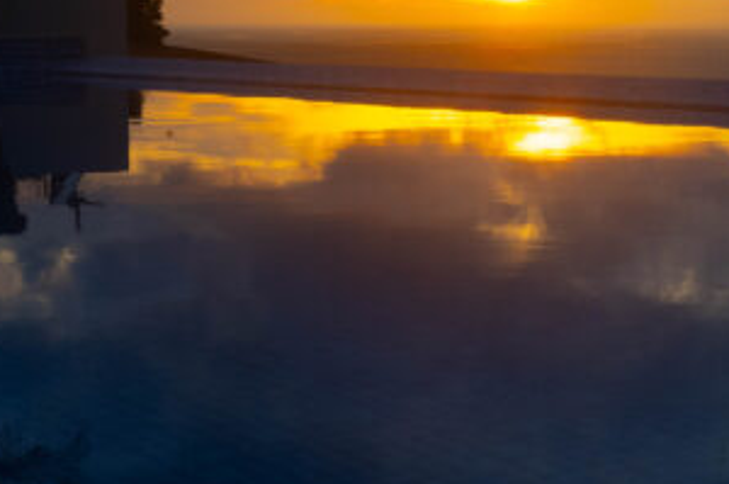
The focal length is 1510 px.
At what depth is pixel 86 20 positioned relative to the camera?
74.5ft

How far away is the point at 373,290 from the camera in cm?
670

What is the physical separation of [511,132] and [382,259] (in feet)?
21.3

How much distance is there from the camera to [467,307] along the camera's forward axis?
6.25m

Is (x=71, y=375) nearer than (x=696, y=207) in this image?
Yes

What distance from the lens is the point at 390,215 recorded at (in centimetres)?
890

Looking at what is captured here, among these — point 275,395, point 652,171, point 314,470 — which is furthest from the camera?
point 652,171

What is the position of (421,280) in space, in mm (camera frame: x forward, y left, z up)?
(6897, -260, -177)

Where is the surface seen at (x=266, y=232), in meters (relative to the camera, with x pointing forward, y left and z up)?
(8.50, 0.54, 0.05)

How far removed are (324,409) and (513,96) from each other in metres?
13.3

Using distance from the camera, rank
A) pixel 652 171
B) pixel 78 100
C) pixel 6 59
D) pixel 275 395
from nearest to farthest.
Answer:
pixel 275 395, pixel 652 171, pixel 78 100, pixel 6 59

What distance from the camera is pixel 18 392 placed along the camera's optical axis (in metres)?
5.08

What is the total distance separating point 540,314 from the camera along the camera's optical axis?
6.05 m

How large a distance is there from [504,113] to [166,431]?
11.8 m

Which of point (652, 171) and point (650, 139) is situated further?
point (650, 139)

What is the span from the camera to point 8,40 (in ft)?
67.5

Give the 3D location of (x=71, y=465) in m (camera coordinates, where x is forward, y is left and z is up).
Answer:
(4.27, 0.80, -0.62)

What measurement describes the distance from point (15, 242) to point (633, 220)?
3.37 metres

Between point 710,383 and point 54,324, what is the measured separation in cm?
268

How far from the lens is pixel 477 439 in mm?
4348

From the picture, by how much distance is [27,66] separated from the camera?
68.7 feet

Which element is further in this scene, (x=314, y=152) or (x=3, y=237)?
(x=314, y=152)

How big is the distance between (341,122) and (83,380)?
10158 millimetres
